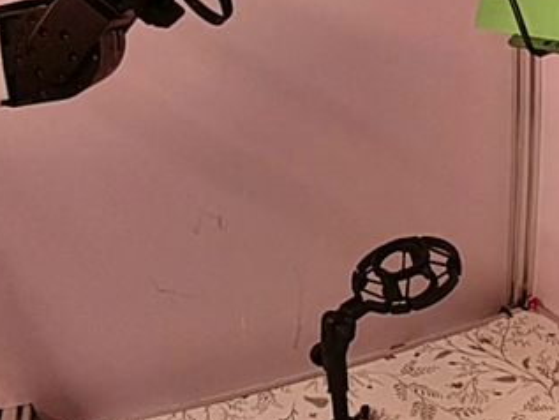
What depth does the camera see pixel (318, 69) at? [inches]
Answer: 28 inches
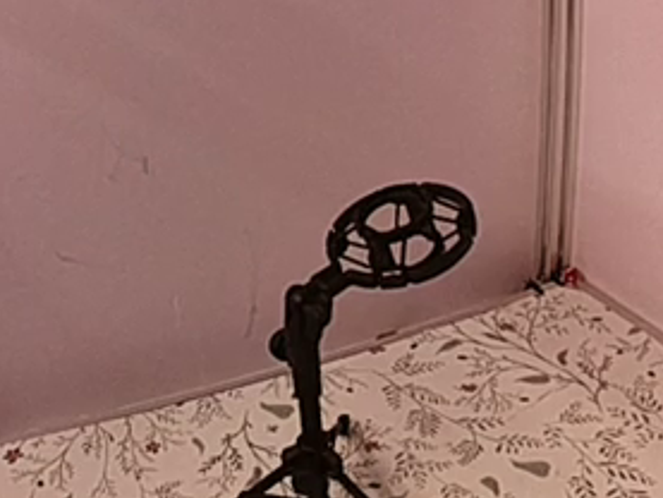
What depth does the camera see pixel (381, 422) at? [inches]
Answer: 27 inches
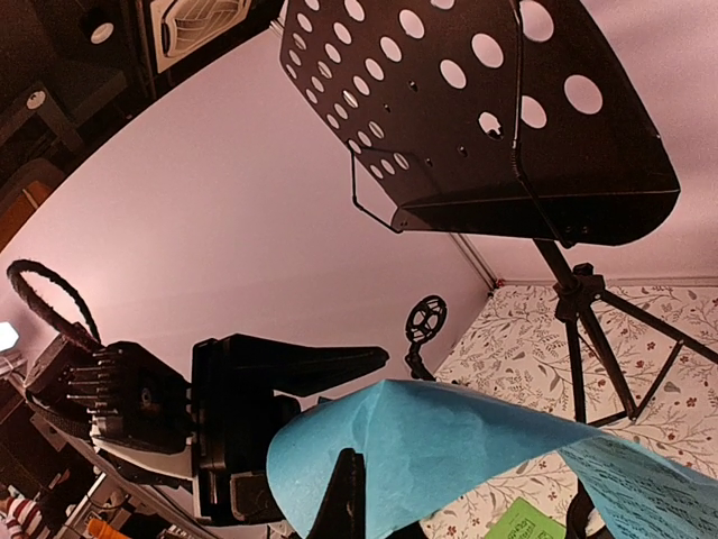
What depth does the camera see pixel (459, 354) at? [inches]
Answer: 36 inches
